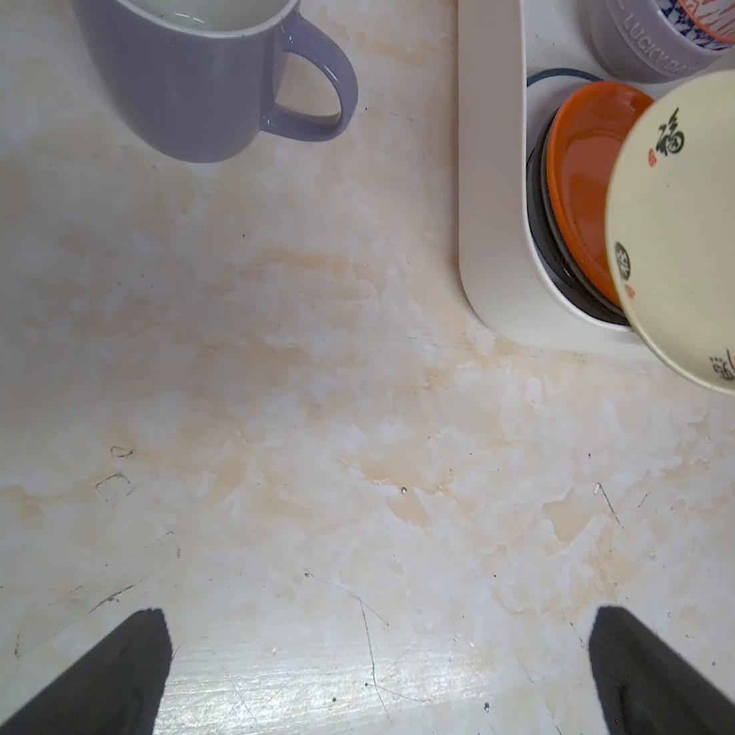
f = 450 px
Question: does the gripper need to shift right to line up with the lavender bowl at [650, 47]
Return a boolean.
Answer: true

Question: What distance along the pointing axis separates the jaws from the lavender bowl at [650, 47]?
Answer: 30.7 centimeters

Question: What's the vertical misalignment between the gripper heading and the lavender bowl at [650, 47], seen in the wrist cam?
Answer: 14.4 centimeters up

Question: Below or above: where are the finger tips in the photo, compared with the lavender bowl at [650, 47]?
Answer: below

